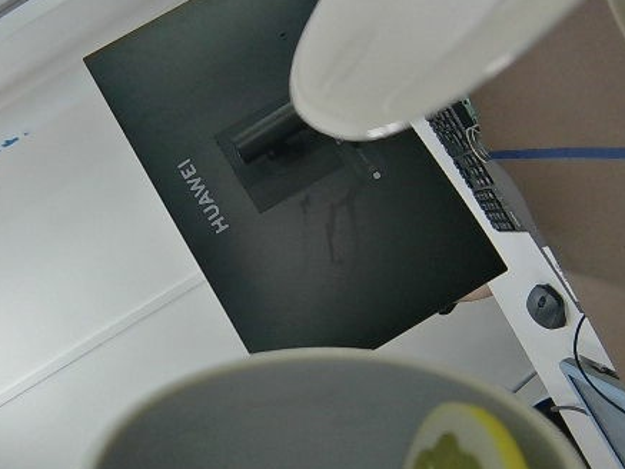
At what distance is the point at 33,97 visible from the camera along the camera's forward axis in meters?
2.053

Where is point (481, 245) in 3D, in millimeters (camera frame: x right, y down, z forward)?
(200, 13, 804)

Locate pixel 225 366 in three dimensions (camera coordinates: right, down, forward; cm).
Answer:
(-2.0, 3.1, 15.3)

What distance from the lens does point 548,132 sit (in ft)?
1.932

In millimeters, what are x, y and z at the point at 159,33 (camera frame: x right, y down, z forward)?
(-207, -272, 885)

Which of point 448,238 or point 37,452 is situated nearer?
point 448,238

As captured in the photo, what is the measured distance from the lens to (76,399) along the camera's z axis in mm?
2586

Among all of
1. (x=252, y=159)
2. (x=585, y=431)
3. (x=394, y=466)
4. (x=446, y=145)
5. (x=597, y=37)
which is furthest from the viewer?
(x=585, y=431)

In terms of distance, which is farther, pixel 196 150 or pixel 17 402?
pixel 17 402

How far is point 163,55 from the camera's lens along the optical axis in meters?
0.876

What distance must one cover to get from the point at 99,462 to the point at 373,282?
2.204 ft

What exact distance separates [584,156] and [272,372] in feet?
1.549

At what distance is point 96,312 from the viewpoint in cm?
257.2

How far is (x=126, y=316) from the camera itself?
2.588m

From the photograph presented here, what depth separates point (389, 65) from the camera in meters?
0.120

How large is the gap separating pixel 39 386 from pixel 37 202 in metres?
0.737

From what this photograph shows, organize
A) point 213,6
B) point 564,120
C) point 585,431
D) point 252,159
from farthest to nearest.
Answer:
point 585,431 > point 213,6 > point 252,159 > point 564,120

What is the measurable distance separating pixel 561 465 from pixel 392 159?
719 mm

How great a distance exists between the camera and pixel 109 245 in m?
2.559

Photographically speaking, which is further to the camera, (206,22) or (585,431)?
(585,431)

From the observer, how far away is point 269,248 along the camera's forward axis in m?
0.802

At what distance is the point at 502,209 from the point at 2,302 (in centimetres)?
212.5

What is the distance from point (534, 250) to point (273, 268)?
504mm
